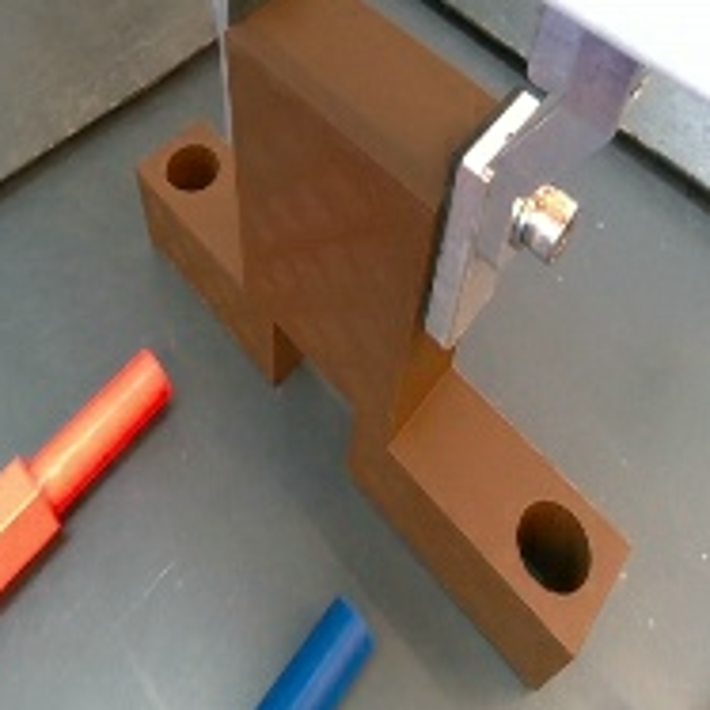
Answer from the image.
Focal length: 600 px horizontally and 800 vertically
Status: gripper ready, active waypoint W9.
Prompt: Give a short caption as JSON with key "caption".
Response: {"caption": "A brown block with a metal bracket, beside red and blue pieces on a grey surface"}

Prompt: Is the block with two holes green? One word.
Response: Brown

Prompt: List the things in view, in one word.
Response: Parts

Prompt: Please verify whether the lens is less than 8 cm from the surface at (x=233, y=457). Answer yes or no.
Response: No

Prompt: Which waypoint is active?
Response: Waypoint W9

Prompt: Report the depth value at the surface at (x=134, y=127). Answer in centimeters.
Response: 25.9

Prompt: Guess how far the red peg located at (x=9, y=537) is from the lens. Answer in centimeters.
Response: 15.9

